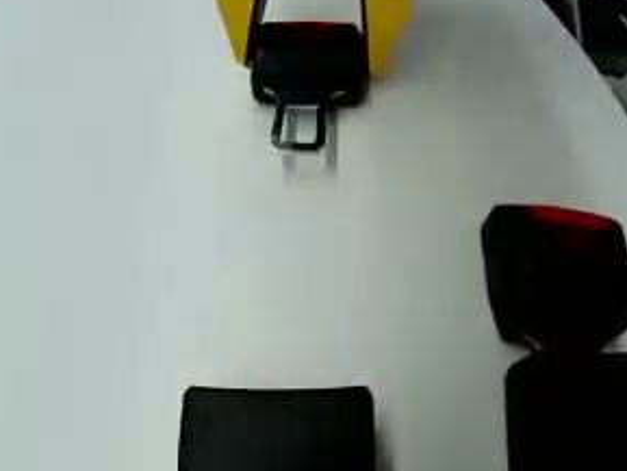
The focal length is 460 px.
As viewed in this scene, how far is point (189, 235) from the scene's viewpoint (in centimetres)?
16.9

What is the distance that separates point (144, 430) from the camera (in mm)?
129

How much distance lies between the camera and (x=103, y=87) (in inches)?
8.81

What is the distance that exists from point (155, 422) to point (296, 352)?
5.1cm

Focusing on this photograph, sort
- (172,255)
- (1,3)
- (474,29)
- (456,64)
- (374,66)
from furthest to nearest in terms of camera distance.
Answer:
1. (1,3)
2. (474,29)
3. (456,64)
4. (374,66)
5. (172,255)

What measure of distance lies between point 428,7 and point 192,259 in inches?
8.73

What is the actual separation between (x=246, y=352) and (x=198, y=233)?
0.168 ft

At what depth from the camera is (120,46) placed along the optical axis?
24.7cm

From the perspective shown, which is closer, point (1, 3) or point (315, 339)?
point (315, 339)

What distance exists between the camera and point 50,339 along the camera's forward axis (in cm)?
14.6

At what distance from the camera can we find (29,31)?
280 mm

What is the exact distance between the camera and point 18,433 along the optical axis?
12.6 centimetres

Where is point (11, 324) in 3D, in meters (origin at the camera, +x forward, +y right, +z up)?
(0.149, -0.118, -0.030)

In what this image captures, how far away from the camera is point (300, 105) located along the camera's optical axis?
0.196m

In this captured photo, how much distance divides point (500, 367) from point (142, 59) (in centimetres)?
23.4

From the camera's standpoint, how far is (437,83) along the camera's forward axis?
0.716ft

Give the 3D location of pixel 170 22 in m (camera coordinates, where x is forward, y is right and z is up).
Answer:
(0.258, -0.084, 0.138)

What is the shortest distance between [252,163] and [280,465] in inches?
4.90

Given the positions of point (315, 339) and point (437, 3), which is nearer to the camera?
point (315, 339)

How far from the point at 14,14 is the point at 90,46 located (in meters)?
0.149

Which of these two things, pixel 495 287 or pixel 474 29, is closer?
pixel 495 287

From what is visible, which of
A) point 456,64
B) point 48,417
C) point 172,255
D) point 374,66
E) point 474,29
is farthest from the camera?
point 474,29

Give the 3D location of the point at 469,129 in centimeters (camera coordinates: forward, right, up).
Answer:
(20.1, 7.2, 5.1)
